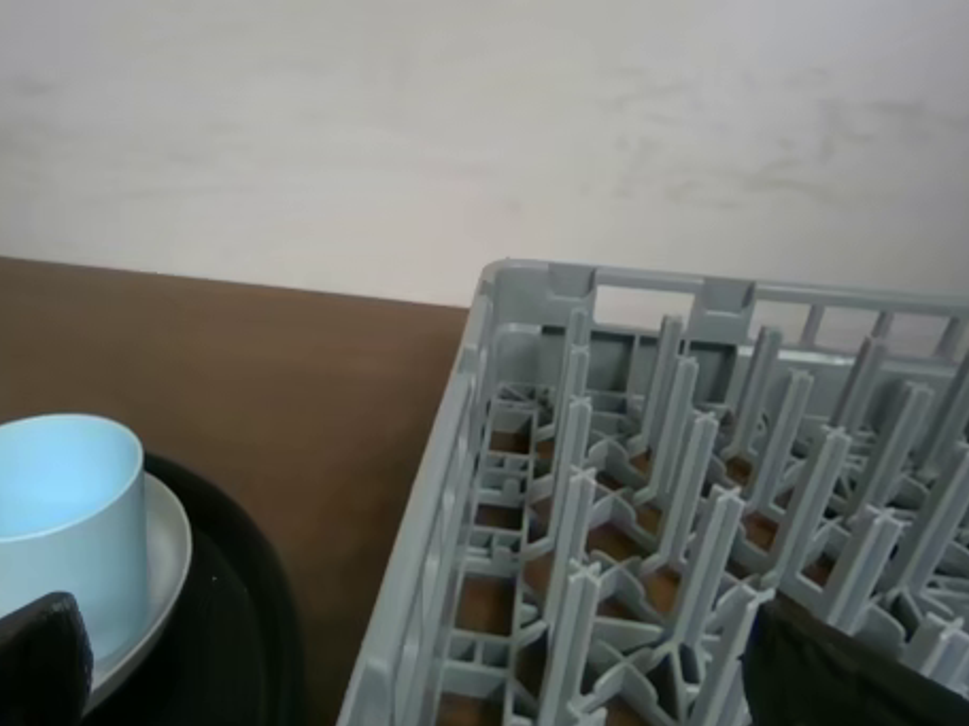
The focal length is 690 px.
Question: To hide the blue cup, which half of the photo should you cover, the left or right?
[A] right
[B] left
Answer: [B] left

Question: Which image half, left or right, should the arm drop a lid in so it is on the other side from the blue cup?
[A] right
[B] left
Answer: [A] right

